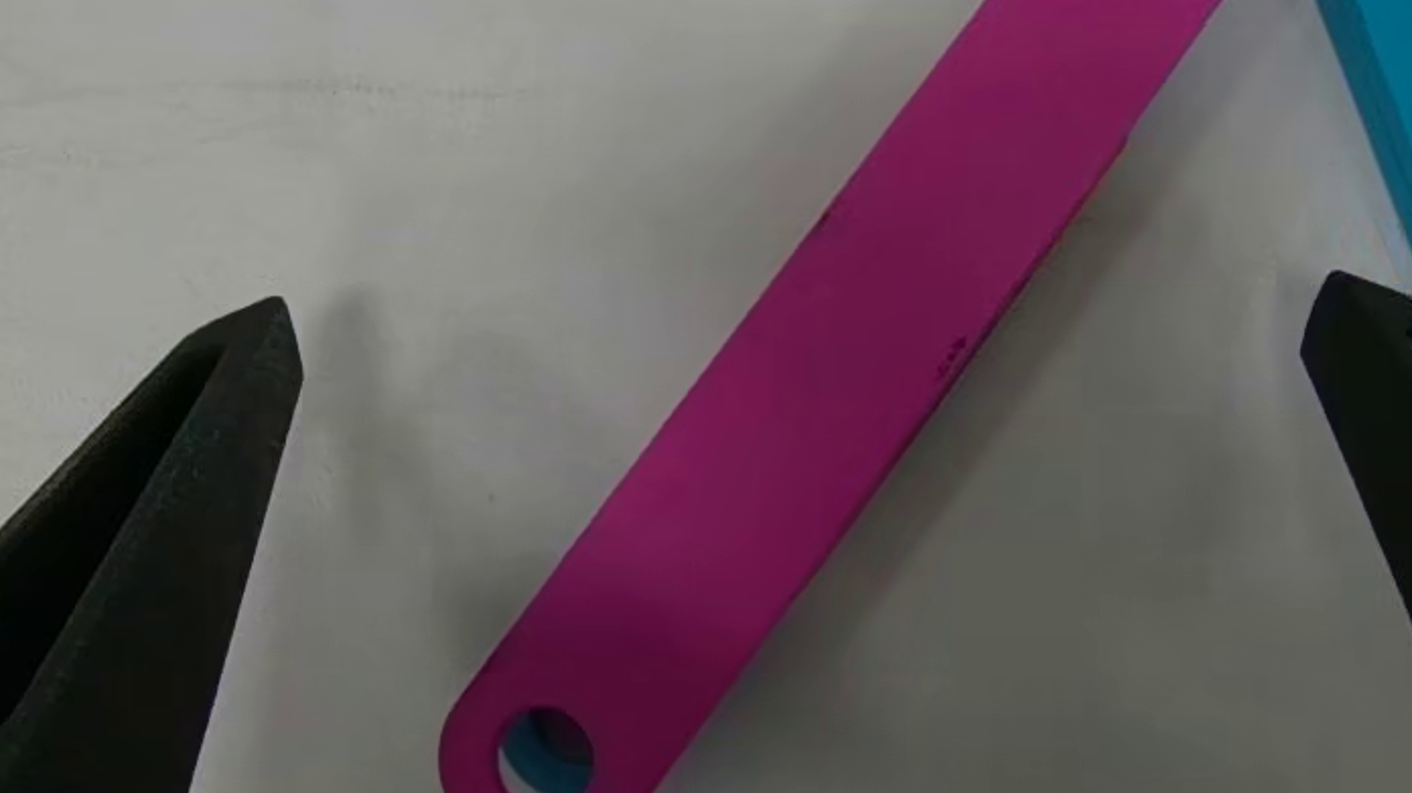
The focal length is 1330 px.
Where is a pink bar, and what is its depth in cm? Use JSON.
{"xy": [723, 520], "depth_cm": 12.3}
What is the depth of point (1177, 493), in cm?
13.3
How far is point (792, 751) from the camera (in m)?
0.129
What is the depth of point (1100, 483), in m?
0.134
